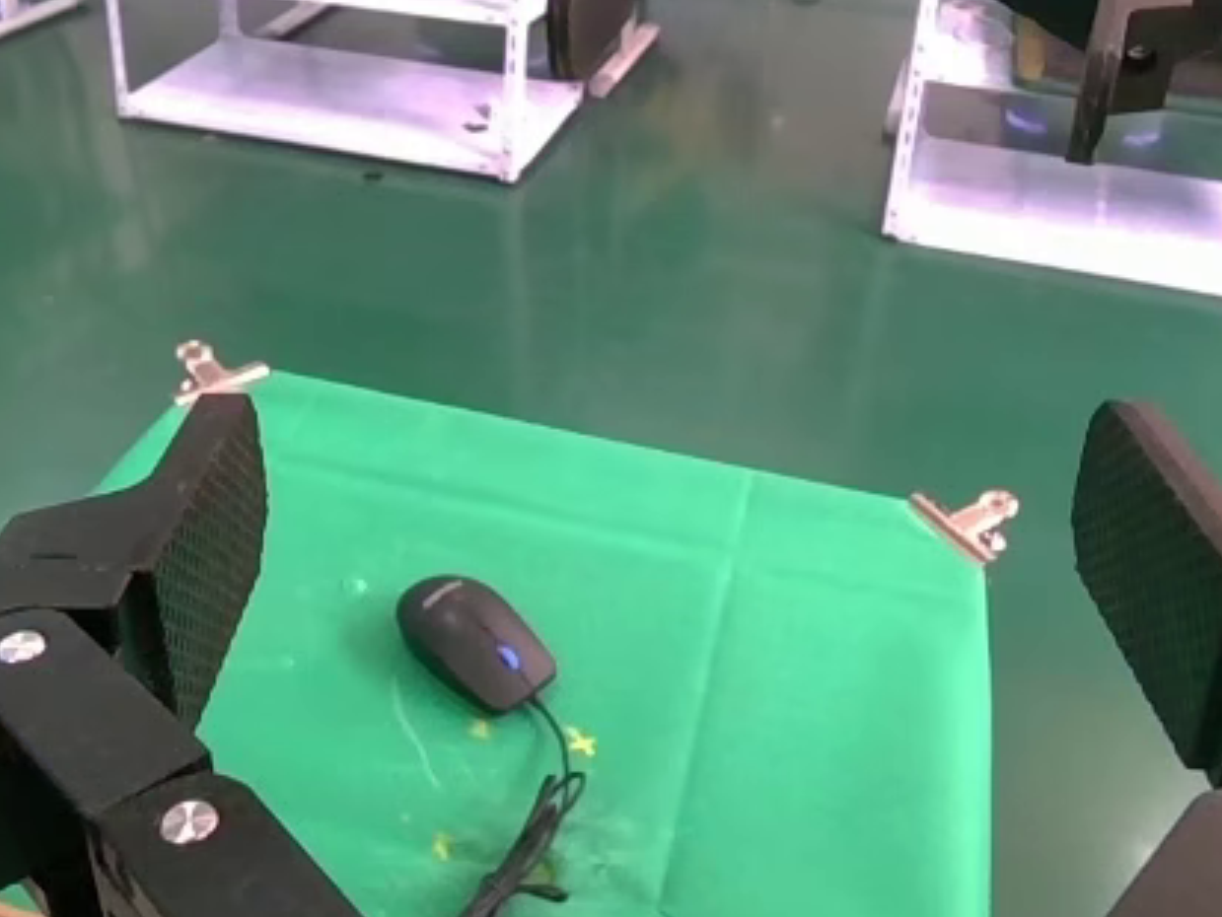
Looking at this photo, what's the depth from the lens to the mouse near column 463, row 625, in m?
The depth is 0.702 m.
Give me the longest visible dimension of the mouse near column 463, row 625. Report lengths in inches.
I'd say 3.6 in.
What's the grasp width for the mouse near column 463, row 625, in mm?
The mouse near column 463, row 625: about 54 mm.
